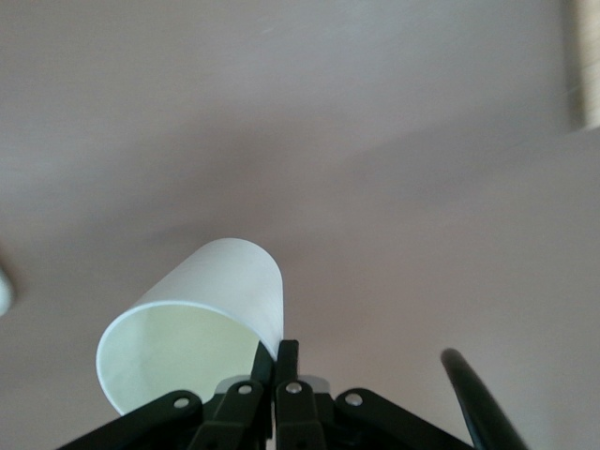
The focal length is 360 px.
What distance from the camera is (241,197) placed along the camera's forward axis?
340mm

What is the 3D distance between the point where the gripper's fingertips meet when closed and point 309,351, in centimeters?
25.7

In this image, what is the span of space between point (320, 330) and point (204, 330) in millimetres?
216

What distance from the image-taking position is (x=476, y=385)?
124 millimetres

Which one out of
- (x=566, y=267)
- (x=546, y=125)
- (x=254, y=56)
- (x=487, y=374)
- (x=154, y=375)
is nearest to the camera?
(x=154, y=375)

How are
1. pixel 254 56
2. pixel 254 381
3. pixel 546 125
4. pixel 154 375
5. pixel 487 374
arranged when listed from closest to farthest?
1. pixel 254 381
2. pixel 154 375
3. pixel 254 56
4. pixel 546 125
5. pixel 487 374

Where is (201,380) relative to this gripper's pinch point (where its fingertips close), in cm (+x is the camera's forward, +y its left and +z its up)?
(2.0, 4.1, -1.9)

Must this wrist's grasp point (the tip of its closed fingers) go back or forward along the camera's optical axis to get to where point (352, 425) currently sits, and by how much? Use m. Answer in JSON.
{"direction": "back", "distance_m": 0.061}

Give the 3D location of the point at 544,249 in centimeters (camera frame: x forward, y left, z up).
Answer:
(37.5, -25.2, -2.4)

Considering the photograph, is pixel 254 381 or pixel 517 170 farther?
pixel 517 170

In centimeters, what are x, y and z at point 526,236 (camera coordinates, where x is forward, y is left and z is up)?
(36.8, -22.9, -1.0)

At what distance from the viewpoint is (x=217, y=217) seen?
34.6cm

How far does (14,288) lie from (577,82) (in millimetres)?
564

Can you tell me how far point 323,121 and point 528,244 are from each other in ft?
0.810

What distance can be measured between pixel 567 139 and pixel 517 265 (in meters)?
0.132

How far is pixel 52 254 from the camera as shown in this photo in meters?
0.352

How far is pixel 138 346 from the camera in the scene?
166 mm

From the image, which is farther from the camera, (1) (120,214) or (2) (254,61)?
(1) (120,214)

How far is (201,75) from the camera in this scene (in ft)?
0.989

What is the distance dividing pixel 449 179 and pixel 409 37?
0.131 metres

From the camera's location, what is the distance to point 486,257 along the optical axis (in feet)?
1.229

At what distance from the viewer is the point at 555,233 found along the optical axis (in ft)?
1.209

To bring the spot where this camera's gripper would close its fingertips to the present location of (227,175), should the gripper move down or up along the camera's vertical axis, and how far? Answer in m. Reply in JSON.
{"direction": "up", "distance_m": 0.106}

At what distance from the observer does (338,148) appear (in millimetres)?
328

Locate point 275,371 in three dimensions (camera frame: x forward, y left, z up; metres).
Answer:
(0.131, 0.010, -0.053)

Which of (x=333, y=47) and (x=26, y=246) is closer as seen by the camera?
(x=333, y=47)

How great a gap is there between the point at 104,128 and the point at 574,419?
0.639m
